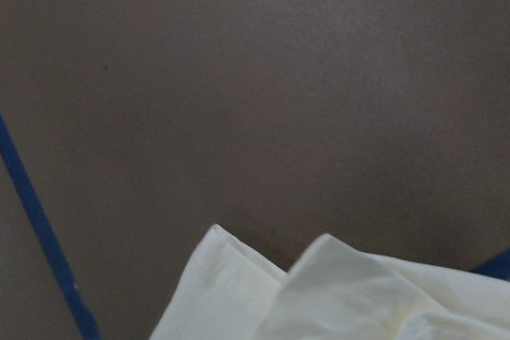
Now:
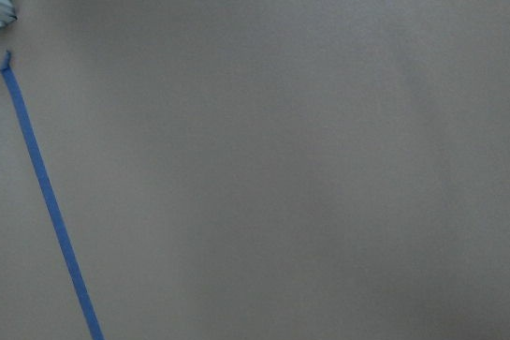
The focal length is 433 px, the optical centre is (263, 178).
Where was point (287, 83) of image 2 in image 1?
out of view
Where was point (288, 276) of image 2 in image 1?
[322, 79]
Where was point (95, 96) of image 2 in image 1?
out of view
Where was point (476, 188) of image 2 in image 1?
out of view
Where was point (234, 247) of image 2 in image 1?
[236, 66]
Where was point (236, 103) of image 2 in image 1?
out of view
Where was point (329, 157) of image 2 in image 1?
out of view
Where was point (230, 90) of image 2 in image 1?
out of view
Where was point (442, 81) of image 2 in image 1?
out of view
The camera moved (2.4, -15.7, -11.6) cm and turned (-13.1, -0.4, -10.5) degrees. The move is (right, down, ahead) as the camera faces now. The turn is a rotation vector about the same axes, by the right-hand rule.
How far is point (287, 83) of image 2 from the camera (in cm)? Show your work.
Match in image 1: out of view, so can't triangulate
Depth by eye ≈ 30.4 cm
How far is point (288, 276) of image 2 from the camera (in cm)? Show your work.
Match in image 1: (322, 79)
Lens distortion: small
Without the rotation = (322, 79) rotated by (13.1, 0.4, 10.5) degrees = (358, -18)
Parallax in y = -18 - 276 = -294 px
Pixels from centre = -18 - 178 = -196 px
Depth = (focal length · move down - pixels from centre · move ahead) / parallax = (433 · (-15.7) - (-196) · (-11.6)) / (-294) = (-6798.1 - 2273.6) / (-294) = -9071.7 / (-294) = 30.9 cm
